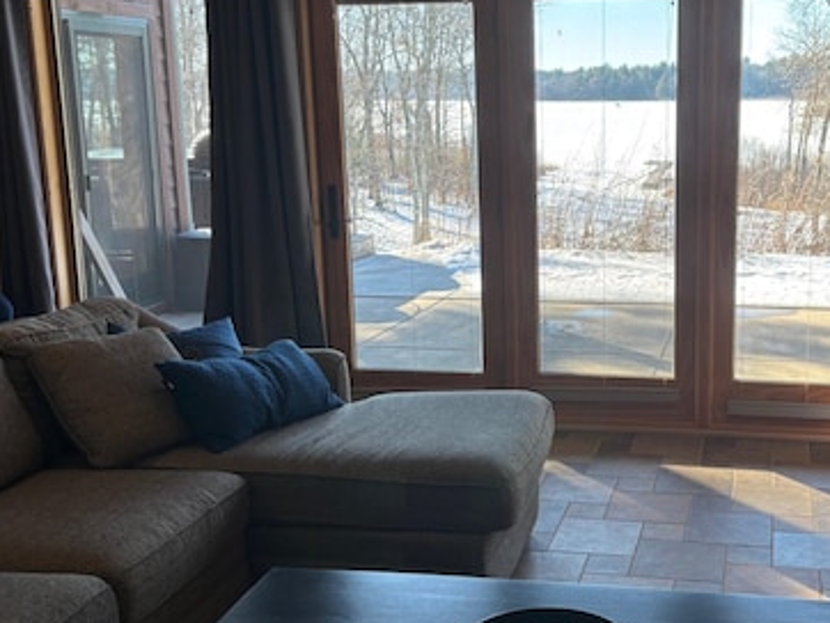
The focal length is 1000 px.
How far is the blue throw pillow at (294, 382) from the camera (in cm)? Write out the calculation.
Opposite edges: (276, 340), (312, 419)
Actual size ≈ 27.2 cm
Size in the image = √((312 − 276)² + (419 − 340)²) = 87 px
Distance = focal length × actual size / size in the image = 1000 × 27.2 / 87 = 312.6 cm
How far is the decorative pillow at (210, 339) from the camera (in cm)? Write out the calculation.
Opposite edges: (176, 349), (237, 335)
Actual size ≈ 19.8 cm
Size in the image = √((237 − 176)² + (349 − 335)²) = 63 px
Distance = focal length × actual size / size in the image = 1000 × 19.8 / 63 = 314.3 cm
